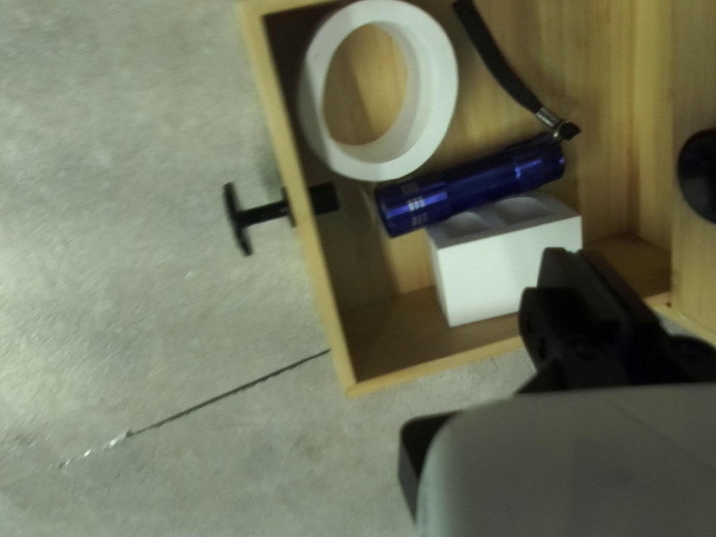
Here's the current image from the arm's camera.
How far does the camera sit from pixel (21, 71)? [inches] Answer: Estimated at 8.2 in.
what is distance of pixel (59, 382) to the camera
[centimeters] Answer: The depth is 26.2 cm.
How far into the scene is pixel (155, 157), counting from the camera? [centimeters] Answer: Maybe 23.4 cm.
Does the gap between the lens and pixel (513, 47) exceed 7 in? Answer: Yep.
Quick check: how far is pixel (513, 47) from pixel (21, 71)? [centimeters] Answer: Close to 20.7 cm.
